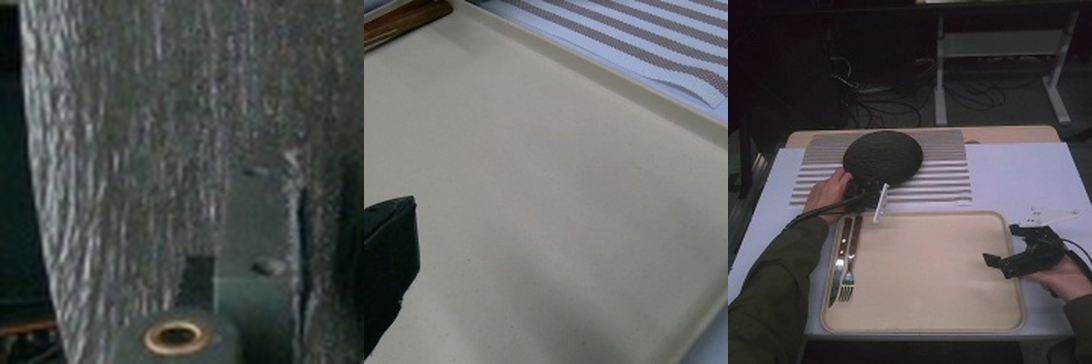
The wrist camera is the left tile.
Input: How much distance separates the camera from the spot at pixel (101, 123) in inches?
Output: 8.6 inches
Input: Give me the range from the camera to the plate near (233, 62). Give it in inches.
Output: 5.4 inches
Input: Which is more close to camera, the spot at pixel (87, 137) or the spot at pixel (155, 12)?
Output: the spot at pixel (155, 12)
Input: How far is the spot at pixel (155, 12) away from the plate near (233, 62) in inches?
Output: 1.9 inches
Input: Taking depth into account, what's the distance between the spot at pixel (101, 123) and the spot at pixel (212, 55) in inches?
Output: 2.9 inches
